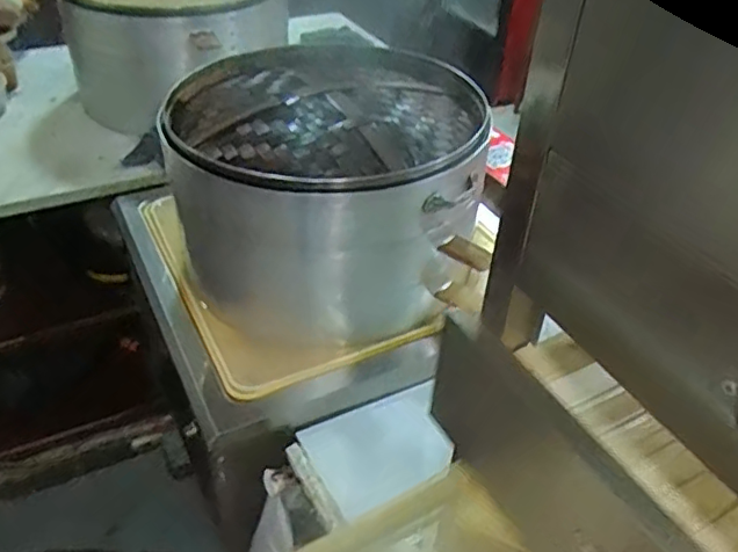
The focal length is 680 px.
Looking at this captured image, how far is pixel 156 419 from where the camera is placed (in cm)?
183.1

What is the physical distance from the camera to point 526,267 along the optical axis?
18.16 inches

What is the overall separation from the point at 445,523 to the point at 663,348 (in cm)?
25.3

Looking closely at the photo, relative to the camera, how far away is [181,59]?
1568 millimetres

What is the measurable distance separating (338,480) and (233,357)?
272mm

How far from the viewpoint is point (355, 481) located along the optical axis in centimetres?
99.8

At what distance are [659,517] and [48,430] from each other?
67.61 inches

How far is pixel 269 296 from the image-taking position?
3.655 ft

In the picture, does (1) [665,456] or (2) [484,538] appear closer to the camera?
(1) [665,456]

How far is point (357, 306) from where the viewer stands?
1.046m

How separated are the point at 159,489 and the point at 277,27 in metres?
1.241

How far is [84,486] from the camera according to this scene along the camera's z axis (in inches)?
70.36

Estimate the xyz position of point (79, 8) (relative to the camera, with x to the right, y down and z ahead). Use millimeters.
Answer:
(-571, -528, 1335)

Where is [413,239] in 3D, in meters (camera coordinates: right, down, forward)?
(0.065, -0.053, 0.982)

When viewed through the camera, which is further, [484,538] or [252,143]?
[252,143]

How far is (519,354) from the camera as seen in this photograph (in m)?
0.535

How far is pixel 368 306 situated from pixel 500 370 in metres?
0.602

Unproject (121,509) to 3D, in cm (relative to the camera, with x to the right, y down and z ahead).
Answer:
(-65.8, 62.1, 179.8)

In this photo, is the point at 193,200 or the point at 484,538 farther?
the point at 193,200

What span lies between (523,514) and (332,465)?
525mm

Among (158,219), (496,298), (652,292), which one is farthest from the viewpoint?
(158,219)

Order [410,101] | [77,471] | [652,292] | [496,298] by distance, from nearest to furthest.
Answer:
[652,292] < [496,298] < [410,101] < [77,471]

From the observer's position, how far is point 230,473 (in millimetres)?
962
